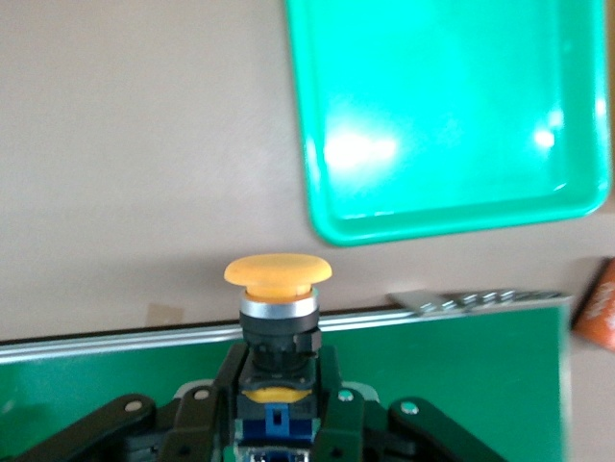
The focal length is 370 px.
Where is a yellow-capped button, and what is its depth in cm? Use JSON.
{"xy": [279, 272], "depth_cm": 13.4}
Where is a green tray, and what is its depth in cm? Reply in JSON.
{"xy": [443, 106], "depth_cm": 31.4}
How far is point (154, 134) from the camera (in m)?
0.297
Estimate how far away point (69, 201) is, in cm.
29.6
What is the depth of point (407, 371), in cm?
25.5
